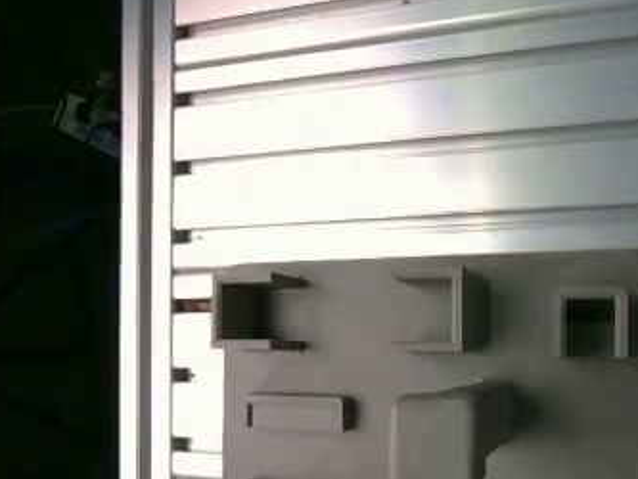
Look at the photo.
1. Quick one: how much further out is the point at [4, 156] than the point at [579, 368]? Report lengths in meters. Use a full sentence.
From the camera, the point at [4, 156] is more distant than the point at [579, 368] by 1.183 metres.
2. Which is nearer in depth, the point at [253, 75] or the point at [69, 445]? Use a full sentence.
Between the point at [253, 75] and the point at [69, 445], the lens is nearest to the point at [253, 75].
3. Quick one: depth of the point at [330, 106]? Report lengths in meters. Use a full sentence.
The distance between the lens and the point at [330, 106] is 0.391 metres.
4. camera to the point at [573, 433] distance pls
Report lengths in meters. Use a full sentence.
Looking through the camera, the point at [573, 433] is about 0.322 metres away.
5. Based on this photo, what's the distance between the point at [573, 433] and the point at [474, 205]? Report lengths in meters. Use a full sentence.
The 3D distance between the point at [573, 433] and the point at [474, 205] comes to 0.113 metres.
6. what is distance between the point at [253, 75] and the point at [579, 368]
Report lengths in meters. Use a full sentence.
Going straight from the point at [253, 75] to the point at [579, 368] covers 0.220 metres.
